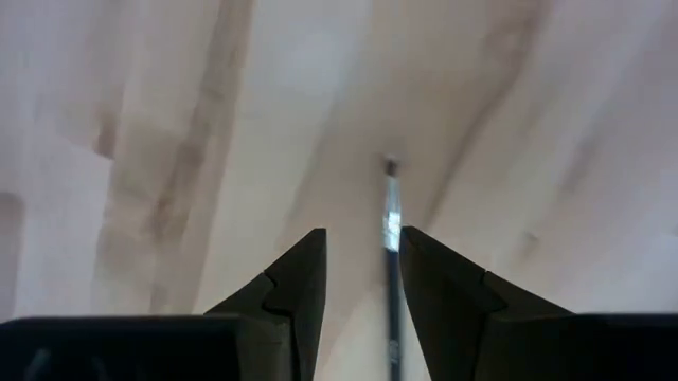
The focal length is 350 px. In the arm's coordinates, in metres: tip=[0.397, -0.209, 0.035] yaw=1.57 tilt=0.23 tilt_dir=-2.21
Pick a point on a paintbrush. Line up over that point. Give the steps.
Paintbrush: at (391, 238)
Going straight down, the gripper lands at: (381, 212)
Offset right in the picture ≈ 0.005 m
Offset up in the picture ≈ -0.012 m
Picture right, in the arm's axes = (cos(yaw), sin(yaw)) = (cos(1.57), sin(1.57)) = (0.001, 1.000)
Picture up, in the arm's axes = (-sin(yaw), cos(yaw)) = (-1.000, 0.001)
Move = offset right × picture right + offset up × picture up = 0.005 × (0.001, 1.000) + (-0.012) × (-1.000, 0.001) = (0.012, 0.005) m
New position = tip + move = (0.397, -0.209) + (0.012, 0.005) = (0.409, -0.204) m
Distance to move = √(0.012² + 0.005²) = 0.013 m
Lined up before moving (within 0.02 m)? 0.013 < 0.02, so yes
